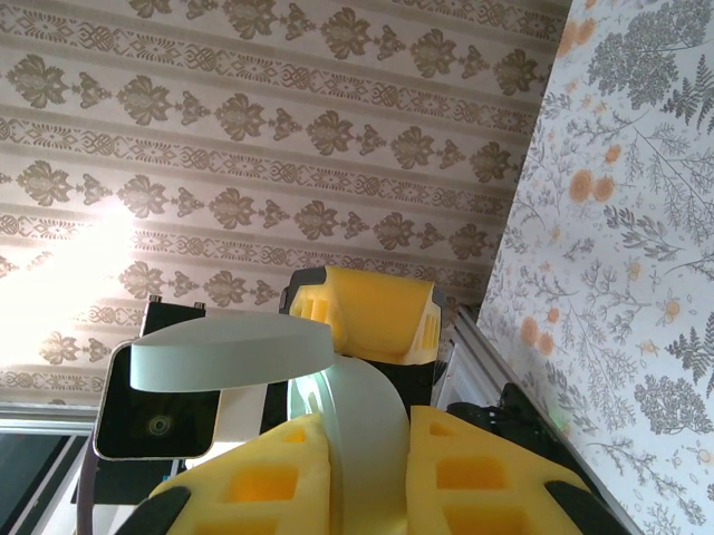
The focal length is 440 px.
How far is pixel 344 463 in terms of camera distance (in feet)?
0.245

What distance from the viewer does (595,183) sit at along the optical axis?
504mm

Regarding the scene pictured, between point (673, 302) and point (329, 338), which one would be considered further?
point (673, 302)

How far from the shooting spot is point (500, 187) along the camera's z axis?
0.748m

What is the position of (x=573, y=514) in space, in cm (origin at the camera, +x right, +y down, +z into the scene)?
(2.7, 3.1, 5.5)

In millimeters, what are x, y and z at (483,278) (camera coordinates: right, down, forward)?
(229, 20, 808)

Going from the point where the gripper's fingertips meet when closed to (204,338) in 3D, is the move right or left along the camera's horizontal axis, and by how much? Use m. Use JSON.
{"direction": "left", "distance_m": 0.030}

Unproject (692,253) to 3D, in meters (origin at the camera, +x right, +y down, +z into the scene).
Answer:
(0.289, -0.012, 0.375)

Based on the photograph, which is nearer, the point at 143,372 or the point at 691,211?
the point at 143,372

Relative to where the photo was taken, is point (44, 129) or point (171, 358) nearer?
point (171, 358)

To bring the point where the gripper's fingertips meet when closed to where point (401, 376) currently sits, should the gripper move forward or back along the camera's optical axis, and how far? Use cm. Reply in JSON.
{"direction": "forward", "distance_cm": 7.7}

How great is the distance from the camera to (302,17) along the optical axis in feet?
2.009

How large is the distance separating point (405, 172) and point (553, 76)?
25.2 cm

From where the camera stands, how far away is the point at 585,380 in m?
0.482

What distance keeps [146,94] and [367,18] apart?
0.336 meters

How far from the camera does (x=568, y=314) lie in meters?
0.524

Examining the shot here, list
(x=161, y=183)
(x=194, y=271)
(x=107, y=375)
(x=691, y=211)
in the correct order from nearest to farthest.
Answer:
(x=107, y=375) < (x=691, y=211) < (x=161, y=183) < (x=194, y=271)

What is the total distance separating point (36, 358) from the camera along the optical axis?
73.9cm

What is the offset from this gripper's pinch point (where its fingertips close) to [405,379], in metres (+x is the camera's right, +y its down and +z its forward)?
(0.017, 0.008, 0.078)

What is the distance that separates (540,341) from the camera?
1.867ft

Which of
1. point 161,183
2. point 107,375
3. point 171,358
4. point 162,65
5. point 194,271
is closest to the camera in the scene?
point 171,358

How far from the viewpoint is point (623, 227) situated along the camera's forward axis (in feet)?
1.493

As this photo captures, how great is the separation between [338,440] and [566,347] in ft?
1.682

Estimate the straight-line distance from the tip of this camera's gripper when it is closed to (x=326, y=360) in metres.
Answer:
0.020

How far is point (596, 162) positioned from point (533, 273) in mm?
168

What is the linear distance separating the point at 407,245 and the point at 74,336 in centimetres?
59.2

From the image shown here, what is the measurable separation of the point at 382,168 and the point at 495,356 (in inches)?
13.66
